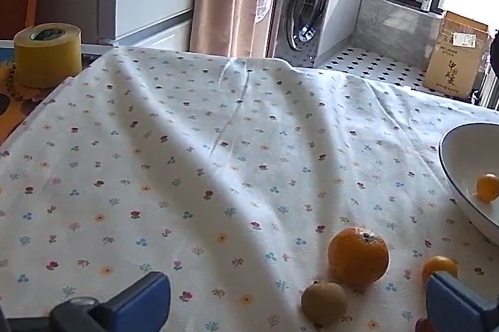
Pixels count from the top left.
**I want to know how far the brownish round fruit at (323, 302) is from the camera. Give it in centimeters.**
Somewhere near 25.1cm.

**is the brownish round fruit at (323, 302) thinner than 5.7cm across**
Yep.

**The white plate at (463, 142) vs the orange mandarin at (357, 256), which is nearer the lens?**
The orange mandarin is closest.

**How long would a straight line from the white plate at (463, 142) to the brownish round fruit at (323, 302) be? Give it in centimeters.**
Somewhere around 24.4cm.

